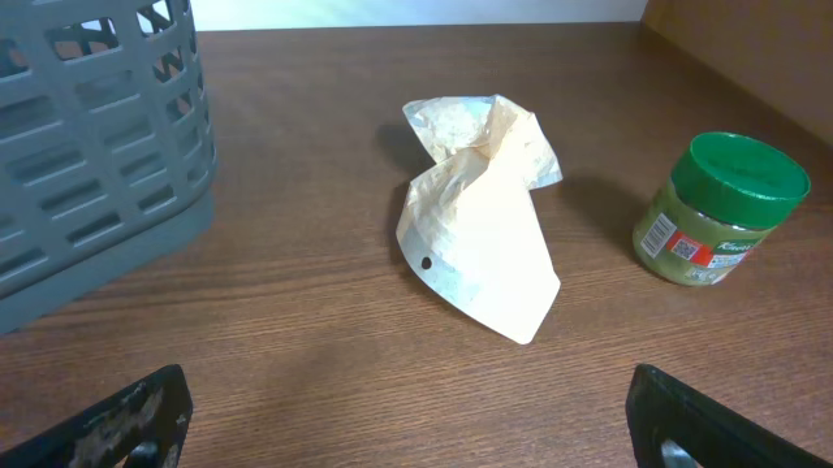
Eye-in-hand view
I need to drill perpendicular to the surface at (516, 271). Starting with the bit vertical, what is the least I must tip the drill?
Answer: 45°
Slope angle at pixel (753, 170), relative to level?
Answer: 1°
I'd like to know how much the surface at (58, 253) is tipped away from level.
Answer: 75°
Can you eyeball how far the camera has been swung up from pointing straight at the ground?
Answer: 44°
